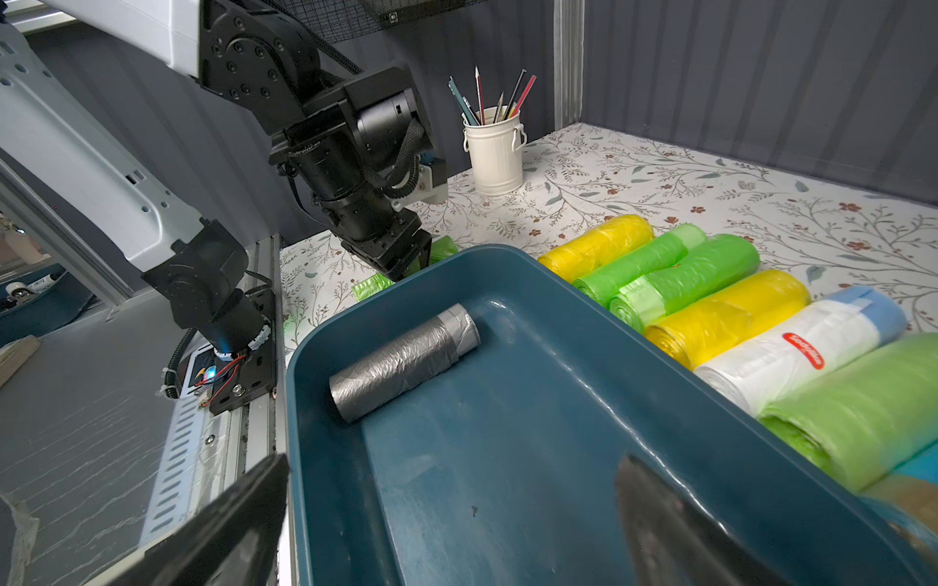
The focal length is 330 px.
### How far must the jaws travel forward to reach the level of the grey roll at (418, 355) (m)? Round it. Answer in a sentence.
Measured along the approach axis, the fingertips are short of the grey roll at (418, 355) by 0.19 m.

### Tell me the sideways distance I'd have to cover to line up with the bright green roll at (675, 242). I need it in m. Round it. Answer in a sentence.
In the left-right direction, the bright green roll at (675, 242) is displaced from the claw by 0.23 m right.

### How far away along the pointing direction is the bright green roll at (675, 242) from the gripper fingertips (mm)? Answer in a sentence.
In the pointing direction, the distance still to close between the jaws and the bright green roll at (675, 242) is 270 mm.

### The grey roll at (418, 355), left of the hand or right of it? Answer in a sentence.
In the photo, the grey roll at (418, 355) is found to the left of the gripper.

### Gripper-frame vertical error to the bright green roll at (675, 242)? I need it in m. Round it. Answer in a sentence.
The gripper's vertical error to the bright green roll at (675, 242), expressed in its own frame, is 0.03 m down.

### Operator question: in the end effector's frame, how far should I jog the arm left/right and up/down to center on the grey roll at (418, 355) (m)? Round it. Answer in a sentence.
The alignment correction needed for the grey roll at (418, 355) in the gripper's own frame is 0.04 m left and 0.11 m down.

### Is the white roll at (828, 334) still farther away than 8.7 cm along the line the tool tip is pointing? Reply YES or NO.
YES.

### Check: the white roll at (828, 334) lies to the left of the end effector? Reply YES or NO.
NO.

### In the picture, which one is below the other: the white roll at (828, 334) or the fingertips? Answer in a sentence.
In the picture, the fingertips are below the white roll at (828, 334).

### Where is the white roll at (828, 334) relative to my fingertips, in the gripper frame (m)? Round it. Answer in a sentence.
Measured from the fingertips in the gripper's frame, the white roll at (828, 334) lies 0.27 m right, 0.05 m down and 0.14 m forward.

